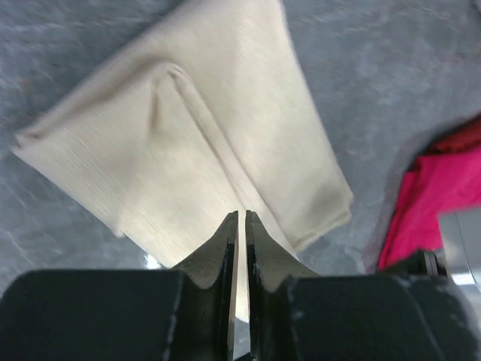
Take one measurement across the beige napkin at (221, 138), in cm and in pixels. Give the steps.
Physical size ≈ 15.7 cm
Endpoints: (124, 234), (297, 64)
Size in the image = √((297 - 124)² + (234 - 64)²) = 243 px
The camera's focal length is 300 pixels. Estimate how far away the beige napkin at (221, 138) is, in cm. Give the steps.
Depth = focal length × physical size / size in the image = 300 × 15.7 / 243 = 19.4 cm
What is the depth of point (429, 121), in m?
0.359
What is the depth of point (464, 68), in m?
0.349
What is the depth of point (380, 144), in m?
0.321
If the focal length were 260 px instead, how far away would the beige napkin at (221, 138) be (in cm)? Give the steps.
Depth = focal length × physical size / size in the image = 260 × 15.7 / 243 = 16.8 cm
